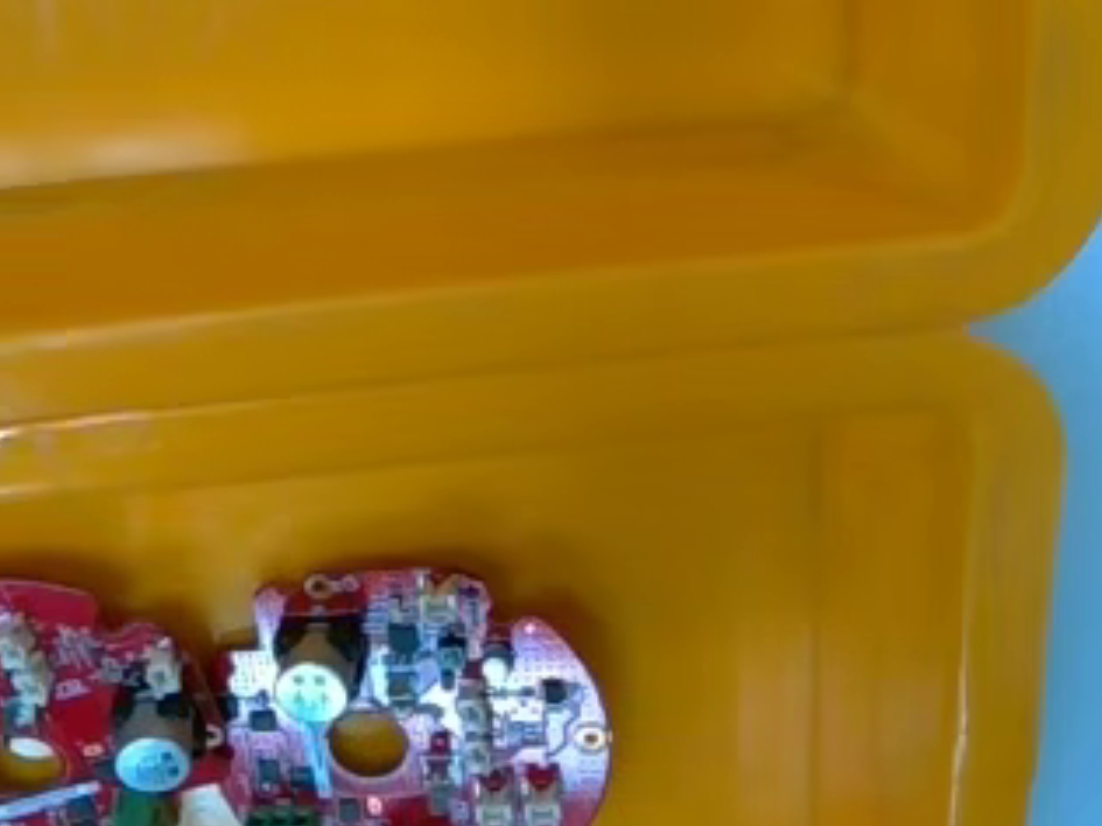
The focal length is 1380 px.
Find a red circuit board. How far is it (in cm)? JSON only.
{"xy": [491, 743], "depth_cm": 30.3}
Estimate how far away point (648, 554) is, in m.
0.304
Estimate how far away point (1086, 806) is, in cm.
33.8
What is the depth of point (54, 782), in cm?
30.9
